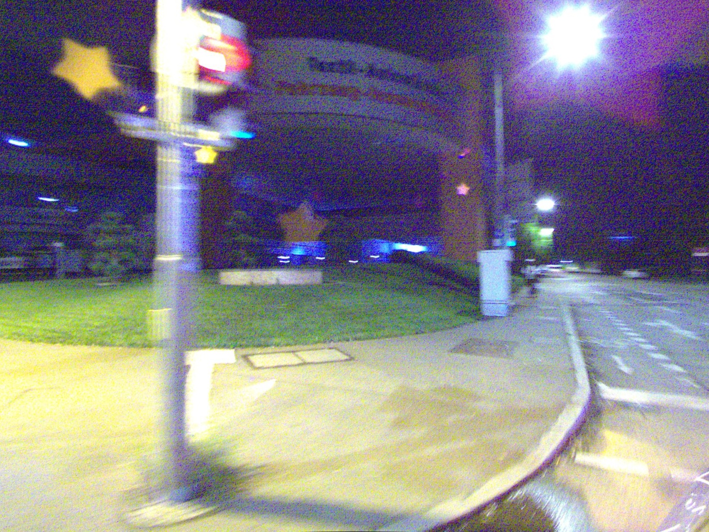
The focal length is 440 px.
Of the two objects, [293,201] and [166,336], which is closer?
[166,336]

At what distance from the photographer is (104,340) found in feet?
24.0

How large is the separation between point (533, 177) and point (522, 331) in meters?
10.5

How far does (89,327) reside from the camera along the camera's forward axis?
8.12 m

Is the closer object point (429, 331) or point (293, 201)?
point (429, 331)

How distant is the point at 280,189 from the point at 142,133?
53.7m

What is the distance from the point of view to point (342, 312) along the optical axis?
974 cm

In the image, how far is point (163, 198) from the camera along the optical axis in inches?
2235

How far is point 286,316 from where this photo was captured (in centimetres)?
910

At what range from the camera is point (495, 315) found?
12.5m

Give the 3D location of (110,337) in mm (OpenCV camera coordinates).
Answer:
(-4142, 1167, 7511)

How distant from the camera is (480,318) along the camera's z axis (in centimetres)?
1186

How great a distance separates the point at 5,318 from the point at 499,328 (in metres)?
10.6

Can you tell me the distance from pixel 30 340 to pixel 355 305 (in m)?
6.24

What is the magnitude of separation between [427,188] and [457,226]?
1841 cm

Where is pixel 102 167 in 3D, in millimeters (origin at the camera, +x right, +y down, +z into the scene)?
(-28277, -10599, 49520)

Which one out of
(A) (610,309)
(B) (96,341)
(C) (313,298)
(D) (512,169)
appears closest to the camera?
(B) (96,341)

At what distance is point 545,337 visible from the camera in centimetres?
864

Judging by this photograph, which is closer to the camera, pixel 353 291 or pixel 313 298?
pixel 313 298

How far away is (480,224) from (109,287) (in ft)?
97.8

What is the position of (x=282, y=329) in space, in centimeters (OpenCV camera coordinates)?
(-135, 115, 830)

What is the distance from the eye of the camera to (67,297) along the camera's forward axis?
12.1 m

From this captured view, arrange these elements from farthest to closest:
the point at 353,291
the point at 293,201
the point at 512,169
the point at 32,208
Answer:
the point at 293,201, the point at 32,208, the point at 512,169, the point at 353,291
